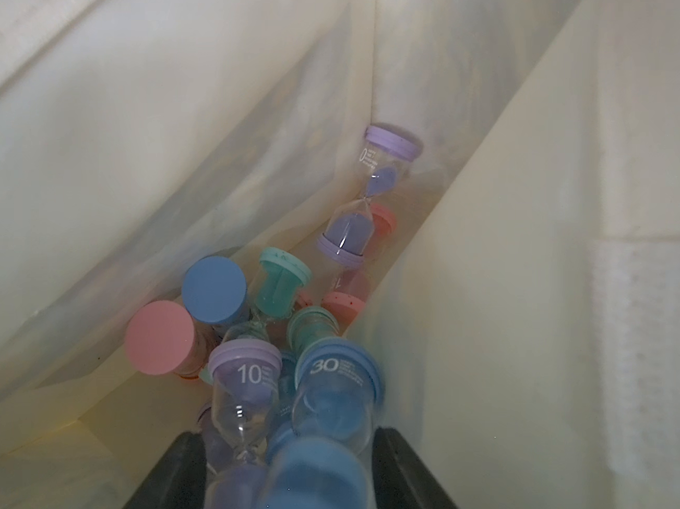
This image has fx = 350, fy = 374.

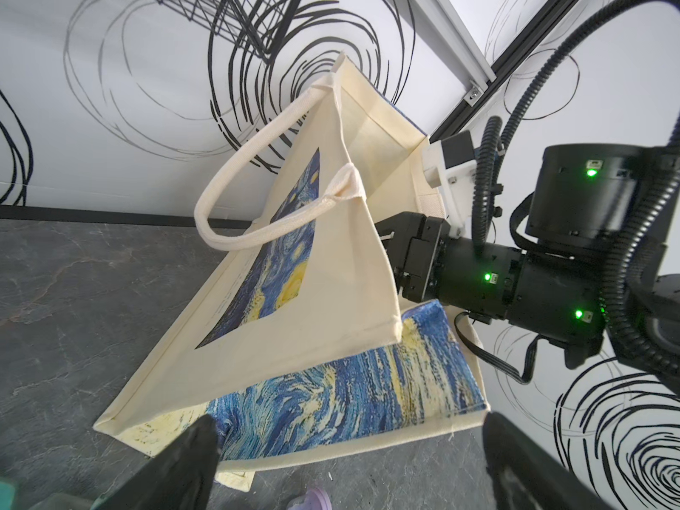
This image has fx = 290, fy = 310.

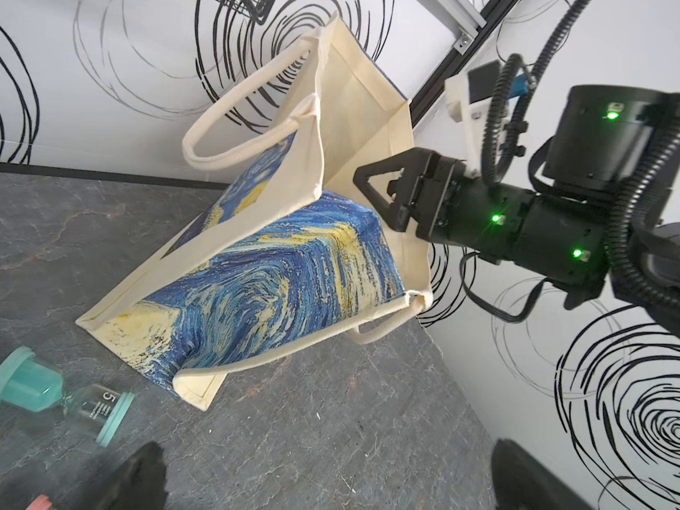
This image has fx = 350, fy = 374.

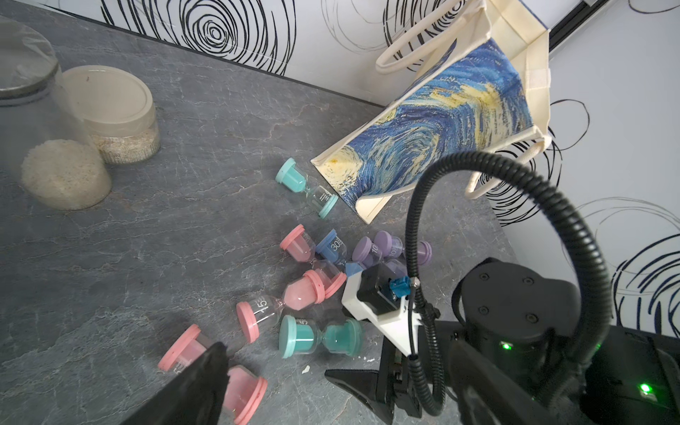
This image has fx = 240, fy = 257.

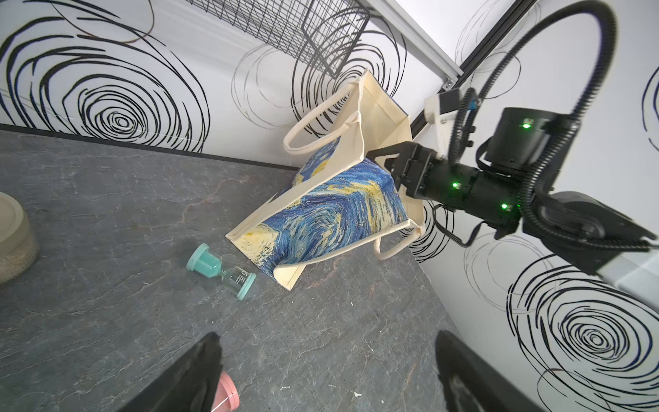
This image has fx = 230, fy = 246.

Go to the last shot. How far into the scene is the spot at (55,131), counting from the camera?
16.0 inches.
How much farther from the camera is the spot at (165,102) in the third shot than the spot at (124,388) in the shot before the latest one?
10.3 inches.
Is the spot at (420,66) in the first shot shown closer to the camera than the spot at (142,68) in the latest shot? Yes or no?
Yes.
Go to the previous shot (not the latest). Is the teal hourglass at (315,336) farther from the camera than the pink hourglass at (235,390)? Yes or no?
Yes.
